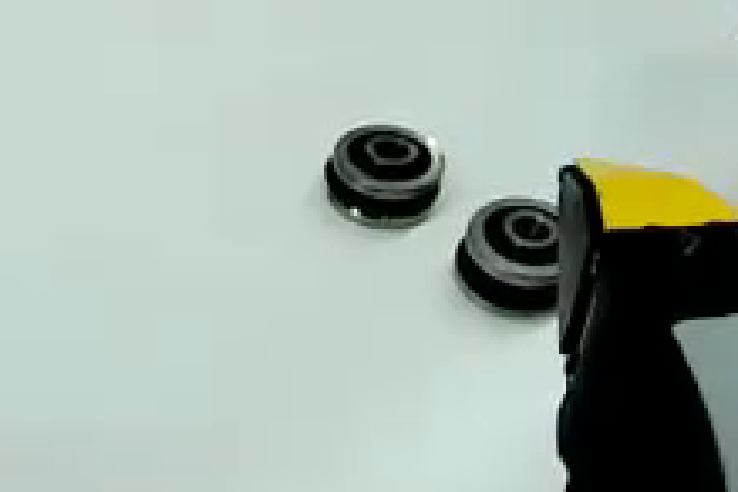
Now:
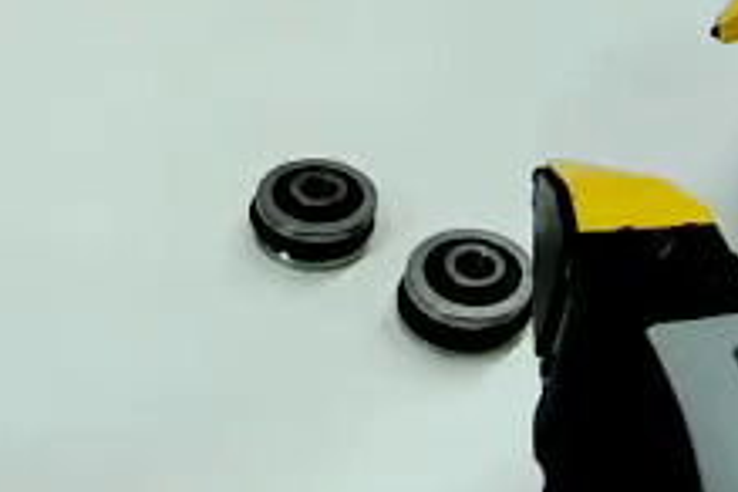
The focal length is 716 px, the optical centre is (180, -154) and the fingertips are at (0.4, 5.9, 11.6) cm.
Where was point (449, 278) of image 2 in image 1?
[508, 239]
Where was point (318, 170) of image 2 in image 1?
[391, 134]
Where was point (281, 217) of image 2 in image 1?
[356, 173]
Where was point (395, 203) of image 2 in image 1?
[460, 170]
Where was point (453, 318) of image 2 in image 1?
[511, 276]
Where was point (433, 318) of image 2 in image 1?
[491, 276]
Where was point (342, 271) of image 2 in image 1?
[408, 230]
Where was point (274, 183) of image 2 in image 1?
[350, 143]
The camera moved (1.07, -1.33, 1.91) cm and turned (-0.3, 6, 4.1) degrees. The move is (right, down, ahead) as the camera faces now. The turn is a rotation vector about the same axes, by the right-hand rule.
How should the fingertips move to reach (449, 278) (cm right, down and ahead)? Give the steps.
Same point in image 1: (508, 239)
Lens distortion: too large to triangulate
Estimated depth ≈ 17.1 cm
Right of the camera ≈ 7.9 cm
Down from the camera ≈ 12.6 cm
Offset = (right, down, depth) − fingertips = (7.9, 12.6, 17.1) − (0.4, 5.9, 11.6) = (7.5, 6.7, 5.5) cm
If I closed now, would that point be between the fingertips? no
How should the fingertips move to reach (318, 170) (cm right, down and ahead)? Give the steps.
Same point in image 1: (391, 134)
Lens distortion: significant, but it mostly cancels in the depth
Without the rotation = (391, 134) rotated by (0.3, -6, -4.1) degrees = (331, 109)
Disparity in y = 109 − 170 = -61 px
Pixels from centre = 109 − (-154) = 263 px
Depth = (focal length × move down − pixels from centre × move ahead) ÷ disparity = (716 × (-1.33) − 263 × 1.91) ÷ (-61) = (-952.28 − 502.33) ÷ (-61) = -1454.61 ÷ (-61) = 23.8 cm
Right of the camera ≈ 5.0 cm
Down from the camera ≈ 11.7 cm
Offset = (right, down, depth) − fingertips = (5.0, 11.7, 23.8) − (0.4, 5.9, 11.6) = (4.6, 5.8, 12.2) cm
If I closed now, would that point be between the fingertips? no
